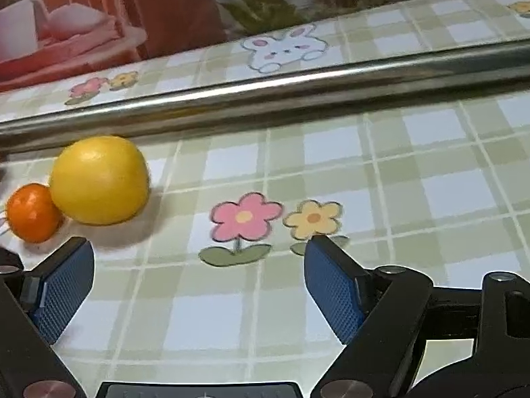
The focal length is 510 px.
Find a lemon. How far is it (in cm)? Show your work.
Location: (100, 183)
Endpoints: (49, 180), (149, 180)
Size in the image = 149 - 49 = 100 px
Physical size: about 6.1 cm
Depth = focal length * physical size / size in the image = 510 * 6.1 / 100 = 31.1 cm
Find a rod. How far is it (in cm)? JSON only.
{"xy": [288, 97], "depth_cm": 33.7}
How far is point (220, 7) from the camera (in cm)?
69.6
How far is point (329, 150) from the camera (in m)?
0.306
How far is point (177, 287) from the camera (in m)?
0.251
